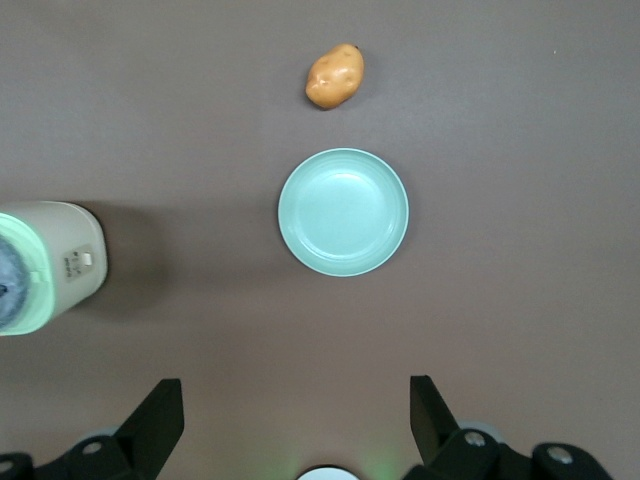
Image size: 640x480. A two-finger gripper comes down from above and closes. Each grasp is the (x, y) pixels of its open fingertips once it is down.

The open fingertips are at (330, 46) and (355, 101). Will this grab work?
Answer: Yes

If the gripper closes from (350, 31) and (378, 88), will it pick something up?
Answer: No

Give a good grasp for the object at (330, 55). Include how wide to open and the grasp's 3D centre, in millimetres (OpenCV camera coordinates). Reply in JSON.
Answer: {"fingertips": [[319, 52], [351, 106]], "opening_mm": 87, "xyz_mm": [16, -231, 550]}

